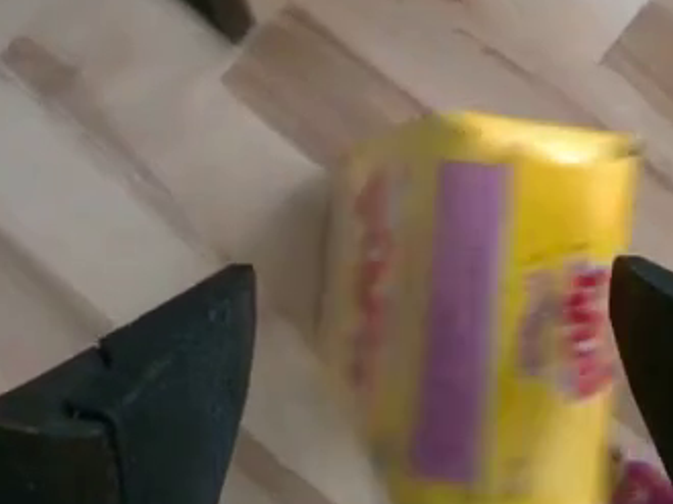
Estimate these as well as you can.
sideways and vertical correction to aim the gripper at the yellow box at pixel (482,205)? -> Shift 0.007 m to the right and 0.008 m up.
If we only count the gripper's forward direction, how far is the yellow box from the fingertips? -> Still 0.014 m.
